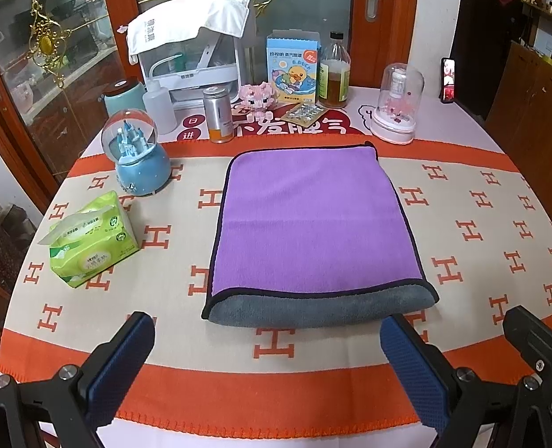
(1) What depth would a depth sensor at the camera report for the point at <263, 325>?
Solution: 299 mm
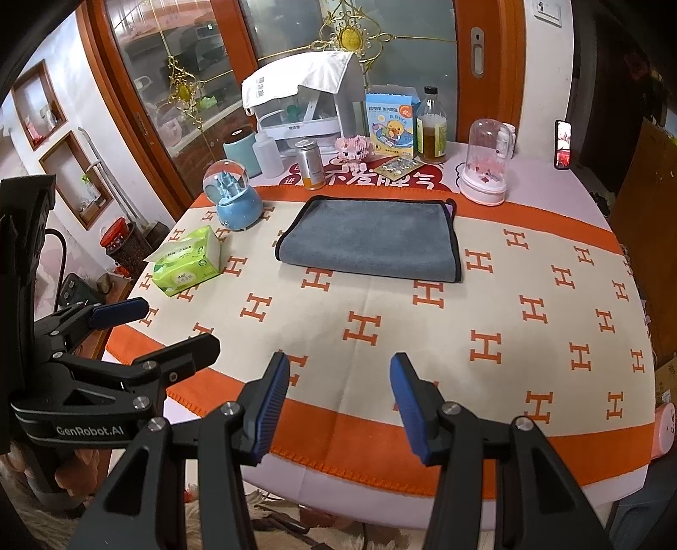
(2) What depth would a depth sensor at the camera report for the point at <408, 376>?
Solution: 104 mm
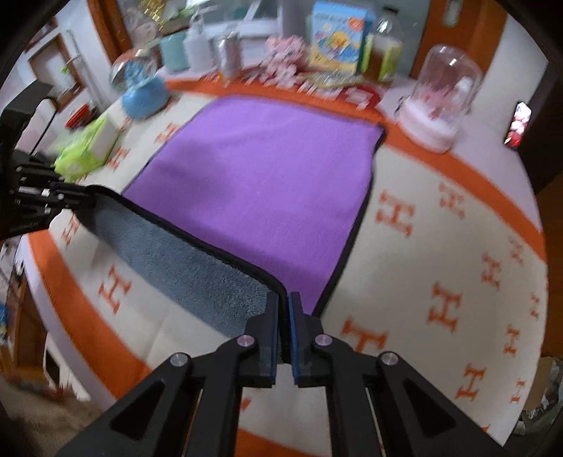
(3) What depth would a depth sensor at the camera report for the point at <436, 217>?
Solution: 219 mm
